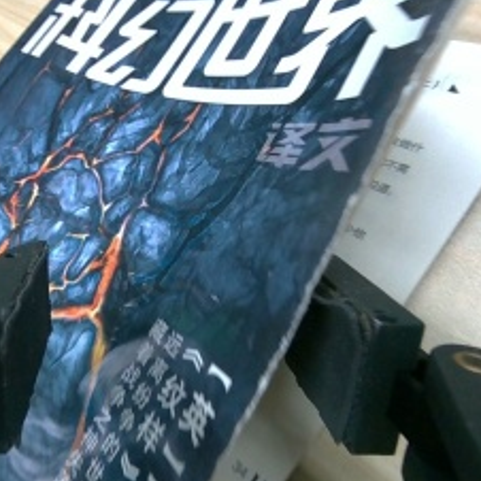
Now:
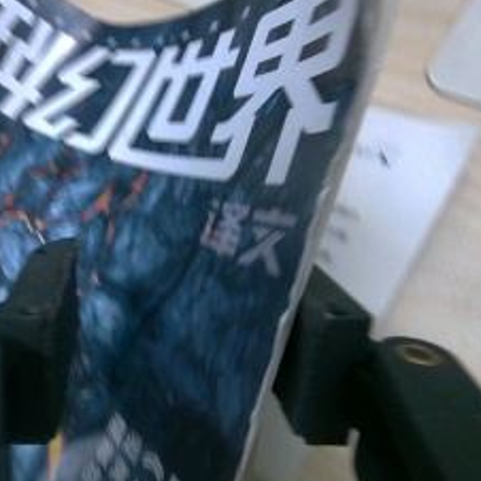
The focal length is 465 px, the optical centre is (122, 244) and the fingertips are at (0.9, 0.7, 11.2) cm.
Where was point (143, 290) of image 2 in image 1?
[192, 208]
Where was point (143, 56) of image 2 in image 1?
[202, 4]
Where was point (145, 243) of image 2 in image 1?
[196, 167]
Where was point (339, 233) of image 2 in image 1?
[401, 163]
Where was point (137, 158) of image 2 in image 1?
[192, 93]
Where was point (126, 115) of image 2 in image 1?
[182, 57]
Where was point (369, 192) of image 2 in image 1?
[436, 125]
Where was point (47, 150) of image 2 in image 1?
[106, 96]
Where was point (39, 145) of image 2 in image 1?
[99, 94]
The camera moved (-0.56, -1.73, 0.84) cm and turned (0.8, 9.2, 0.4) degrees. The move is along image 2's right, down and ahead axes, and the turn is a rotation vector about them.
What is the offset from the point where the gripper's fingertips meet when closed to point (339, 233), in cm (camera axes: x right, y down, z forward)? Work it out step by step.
In image 1: (401, 163)
Lens distortion: small
Without the rotation = (401, 163) rotated by (-0.8, -9.2, -0.4) degrees = (307, 174)
Parallax in y = 174 - 233 = -59 px
Pixels from centre = 174 - 244 = -70 px
Depth = (focal length * move down - pixels from centre * move ahead) / parallax = (465 * (-1.73) - (-70) * 0.84) / (-59) = (-804.45 - (-58.8)) / (-59) = -745.65 / (-59) = 12.6 cm
Right of the camera = (x - centre x) * depth / focal length = (339 - 122) * 12.6 / 465 = 5.9 cm
Down from the camera = (y - centre y) * depth / focal length = (233 - 244) * 12.6 / 465 = -0.3 cm
Offset = (right, down, depth) - fingertips = (5.9, -0.3, 12.6) - (0.9, 0.7, 11.2) = (5.0, -1.0, 1.4) cm
Between the fingers? no
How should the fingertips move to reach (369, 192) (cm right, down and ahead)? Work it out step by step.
In image 1: (436, 125)
Lens distortion: small
Without the rotation = (436, 125) rotated by (-0.8, -9.2, -0.4) degrees = (336, 140)
Parallax in y = 140 - 192 = -52 px
Pixels from centre = 140 - 244 = -104 px
Depth = (focal length * move down - pixels from centre * move ahead) / parallax = (465 * (-1.73) - (-104) * 0.84) / (-52) = (-804.45 - (-87.36)) / (-52) = -717.09 / (-52) = 13.8 cm
Right of the camera = (x - centre x) * depth / focal length = (369 - 122) * 13.8 / 465 = 7.3 cm
Down from the camera = (y - centre y) * depth / focal length = (192 - 244) * 13.8 / 465 = -1.5 cm
Offset = (right, down, depth) - fingertips = (7.3, -1.5, 13.8) - (0.9, 0.7, 11.2) = (6.4, -2.2, 2.6) cm
Between the fingers? no
